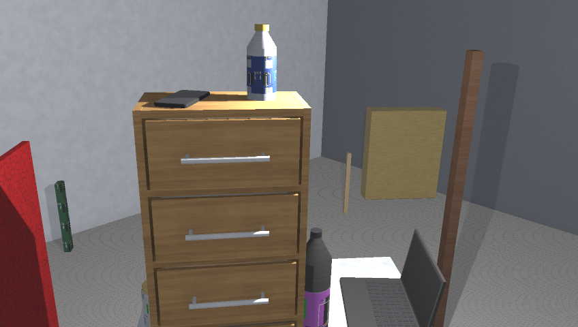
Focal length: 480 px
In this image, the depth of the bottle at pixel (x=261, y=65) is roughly 99.7 centimeters.
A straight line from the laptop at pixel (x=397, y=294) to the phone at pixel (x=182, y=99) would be 91.9 centimeters long.
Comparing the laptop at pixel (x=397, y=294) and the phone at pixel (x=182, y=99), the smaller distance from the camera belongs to the phone.
